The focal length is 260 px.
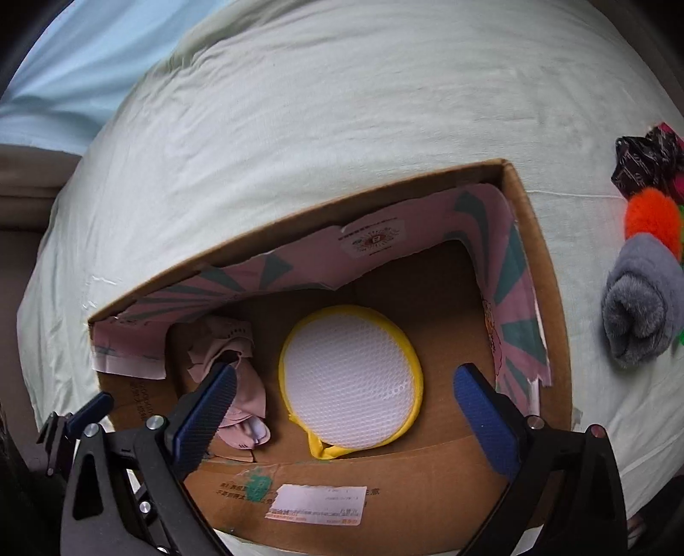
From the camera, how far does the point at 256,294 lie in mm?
191

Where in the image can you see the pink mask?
[240,385]

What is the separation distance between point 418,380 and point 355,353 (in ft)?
0.150

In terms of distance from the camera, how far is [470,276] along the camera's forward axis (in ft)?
0.513

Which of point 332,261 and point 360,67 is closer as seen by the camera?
point 332,261

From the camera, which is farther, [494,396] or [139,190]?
[139,190]

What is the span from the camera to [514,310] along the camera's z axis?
9.8 cm

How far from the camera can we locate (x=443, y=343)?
16.1 cm

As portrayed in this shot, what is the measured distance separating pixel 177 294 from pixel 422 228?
0.484 ft

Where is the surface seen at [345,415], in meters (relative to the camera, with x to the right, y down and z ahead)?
(0.002, 0.085, 0.170)

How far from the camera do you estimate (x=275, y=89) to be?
0.677 feet

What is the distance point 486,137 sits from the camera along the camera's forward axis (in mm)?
154

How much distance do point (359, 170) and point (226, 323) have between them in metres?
0.159

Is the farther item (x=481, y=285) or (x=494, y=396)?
(x=481, y=285)

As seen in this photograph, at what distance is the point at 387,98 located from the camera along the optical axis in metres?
0.175

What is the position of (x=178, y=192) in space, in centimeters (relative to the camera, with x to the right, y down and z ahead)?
(-18.8, -11.5, 24.1)

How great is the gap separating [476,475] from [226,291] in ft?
0.630

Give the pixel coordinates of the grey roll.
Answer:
(641,308)

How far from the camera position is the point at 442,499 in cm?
10.4
